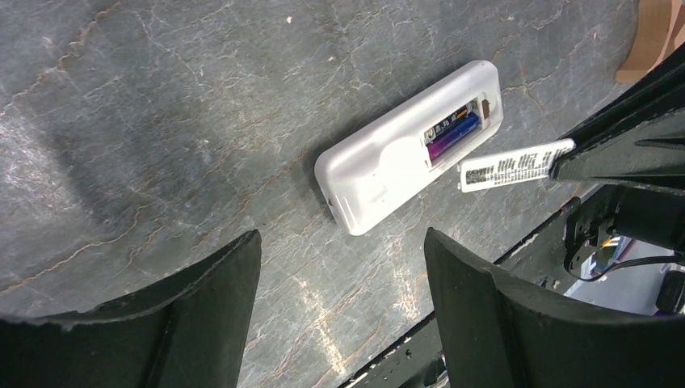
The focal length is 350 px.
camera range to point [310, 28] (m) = 0.158
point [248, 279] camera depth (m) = 0.126
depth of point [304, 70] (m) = 0.161
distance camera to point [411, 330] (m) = 0.262
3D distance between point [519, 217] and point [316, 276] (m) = 0.202
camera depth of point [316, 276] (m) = 0.197
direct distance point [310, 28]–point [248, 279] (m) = 0.112
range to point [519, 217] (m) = 0.305
